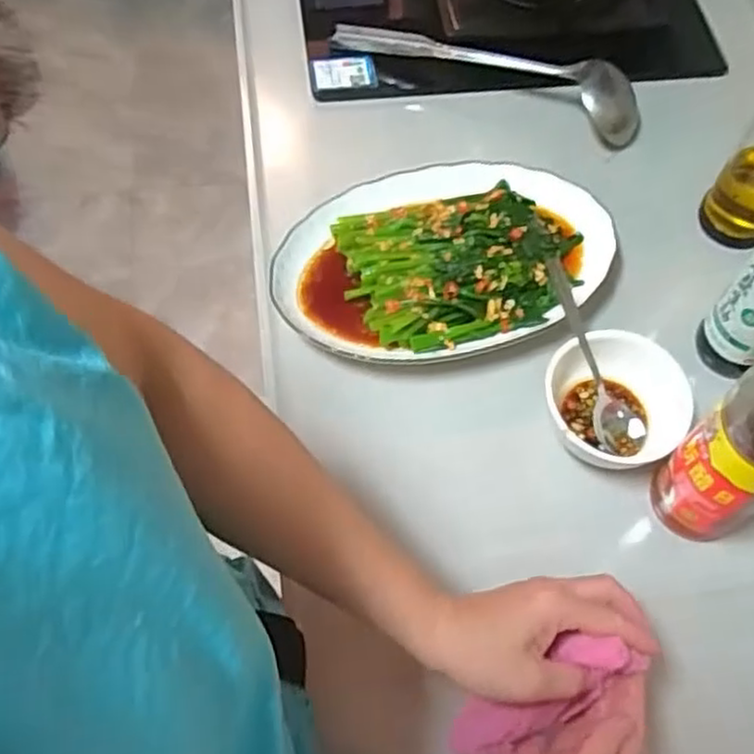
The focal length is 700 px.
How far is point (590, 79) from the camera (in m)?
0.682
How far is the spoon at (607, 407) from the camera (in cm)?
57.5
